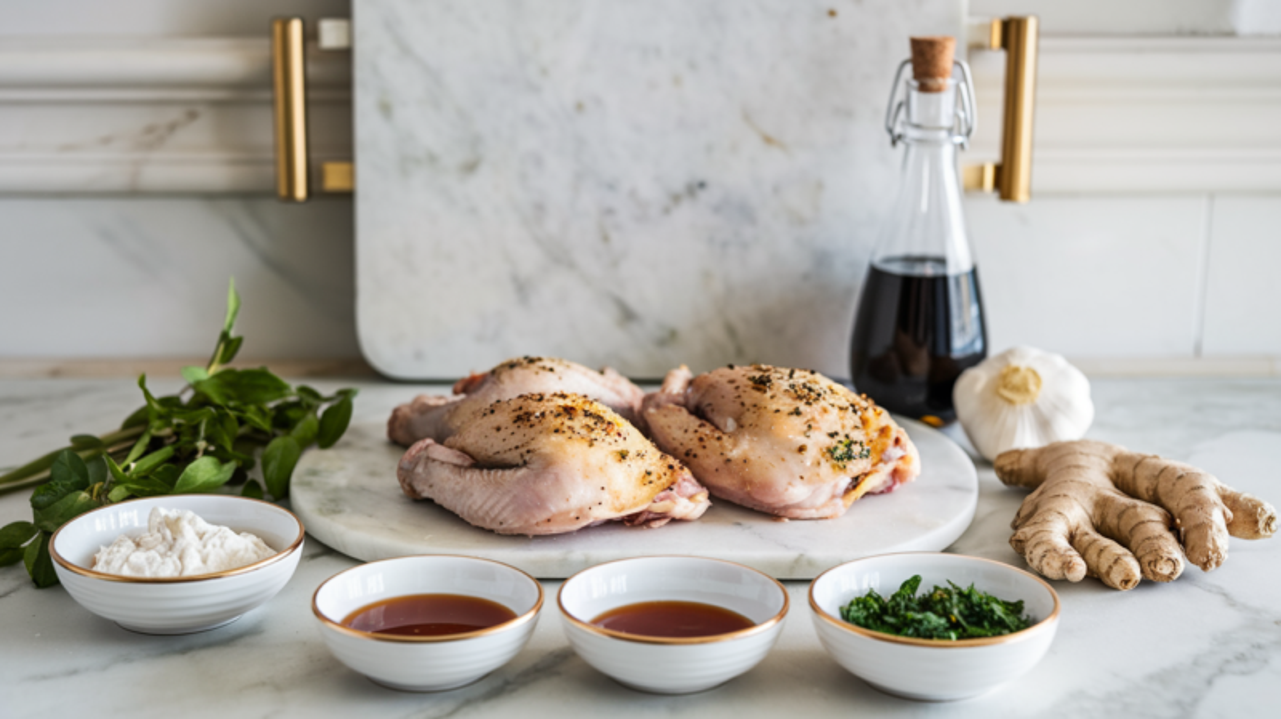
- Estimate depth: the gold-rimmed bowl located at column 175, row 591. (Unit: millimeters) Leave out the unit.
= 644
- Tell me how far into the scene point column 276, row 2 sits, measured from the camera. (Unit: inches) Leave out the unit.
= 41.9
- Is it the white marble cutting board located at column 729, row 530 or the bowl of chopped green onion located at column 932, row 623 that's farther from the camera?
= white marble cutting board
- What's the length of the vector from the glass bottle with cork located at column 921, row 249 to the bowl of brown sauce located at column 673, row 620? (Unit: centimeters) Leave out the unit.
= 38.5
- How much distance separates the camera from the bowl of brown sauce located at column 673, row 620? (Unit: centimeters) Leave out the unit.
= 65.3
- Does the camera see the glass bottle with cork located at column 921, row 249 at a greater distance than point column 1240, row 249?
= Nope.
